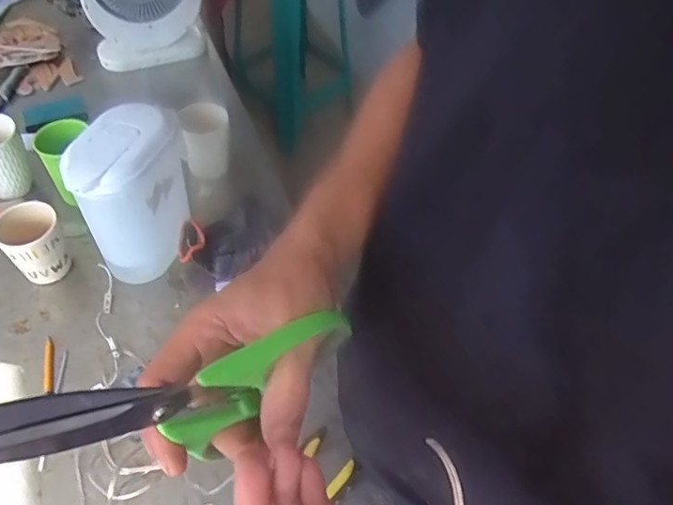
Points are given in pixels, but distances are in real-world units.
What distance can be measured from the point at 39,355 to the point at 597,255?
617mm

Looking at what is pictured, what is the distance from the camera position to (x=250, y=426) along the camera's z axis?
0.903 feet

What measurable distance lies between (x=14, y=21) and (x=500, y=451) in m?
1.340

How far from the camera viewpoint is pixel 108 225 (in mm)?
597

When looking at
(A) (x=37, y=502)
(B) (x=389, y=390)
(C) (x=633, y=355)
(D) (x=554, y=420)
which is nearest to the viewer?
(C) (x=633, y=355)

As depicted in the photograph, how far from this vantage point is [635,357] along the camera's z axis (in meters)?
0.229

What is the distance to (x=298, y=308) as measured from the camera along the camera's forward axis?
0.294m

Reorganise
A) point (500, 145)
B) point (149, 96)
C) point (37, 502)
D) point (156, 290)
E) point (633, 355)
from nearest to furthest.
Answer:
point (633, 355) < point (500, 145) < point (37, 502) < point (156, 290) < point (149, 96)

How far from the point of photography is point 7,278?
0.711 metres

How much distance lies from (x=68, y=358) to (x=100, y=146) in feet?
0.836

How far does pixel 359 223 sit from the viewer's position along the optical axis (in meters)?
0.354

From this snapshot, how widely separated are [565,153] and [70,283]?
652 mm

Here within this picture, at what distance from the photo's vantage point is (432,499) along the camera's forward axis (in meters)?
0.389

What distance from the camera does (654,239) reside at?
0.685 feet

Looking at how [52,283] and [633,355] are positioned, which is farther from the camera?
[52,283]

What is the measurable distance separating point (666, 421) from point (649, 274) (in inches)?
2.40

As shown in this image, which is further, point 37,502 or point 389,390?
point 37,502

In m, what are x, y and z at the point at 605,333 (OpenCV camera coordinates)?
(0.113, 0.034, 0.241)

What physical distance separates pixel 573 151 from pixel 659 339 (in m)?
0.080

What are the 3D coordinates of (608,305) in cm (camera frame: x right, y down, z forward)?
(11.2, 2.2, 23.6)

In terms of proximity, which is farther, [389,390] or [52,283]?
[52,283]

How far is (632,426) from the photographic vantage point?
24.2cm

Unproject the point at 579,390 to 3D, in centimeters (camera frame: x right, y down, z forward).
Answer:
(11.3, 6.5, 26.5)
